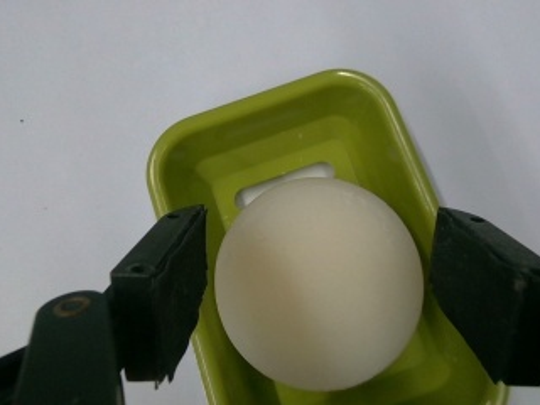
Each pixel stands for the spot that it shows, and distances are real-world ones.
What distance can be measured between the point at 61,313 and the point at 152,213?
0.101m

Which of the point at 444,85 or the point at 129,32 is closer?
the point at 444,85

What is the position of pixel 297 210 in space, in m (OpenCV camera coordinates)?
(0.008, 0.002, 0.110)

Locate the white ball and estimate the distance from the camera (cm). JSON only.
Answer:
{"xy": [318, 294], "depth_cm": 10.4}

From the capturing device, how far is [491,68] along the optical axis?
0.532 feet

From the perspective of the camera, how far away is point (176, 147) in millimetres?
131

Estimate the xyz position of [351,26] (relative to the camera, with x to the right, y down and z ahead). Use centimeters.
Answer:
(3.9, -8.4, 17.3)

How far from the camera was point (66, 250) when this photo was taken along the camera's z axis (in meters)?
0.163

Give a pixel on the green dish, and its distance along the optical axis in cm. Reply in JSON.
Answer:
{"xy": [179, 159], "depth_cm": 13.6}

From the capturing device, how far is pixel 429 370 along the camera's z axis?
12.8 centimetres

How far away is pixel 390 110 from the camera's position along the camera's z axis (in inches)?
4.90

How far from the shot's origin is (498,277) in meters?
0.069

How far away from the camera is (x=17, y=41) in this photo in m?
0.189

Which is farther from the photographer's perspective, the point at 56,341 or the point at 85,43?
the point at 85,43

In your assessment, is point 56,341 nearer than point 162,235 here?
Yes

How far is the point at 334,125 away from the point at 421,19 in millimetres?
75

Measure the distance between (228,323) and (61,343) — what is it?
0.062 metres

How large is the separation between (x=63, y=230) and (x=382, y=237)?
13.8 cm

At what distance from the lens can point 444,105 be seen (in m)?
0.161
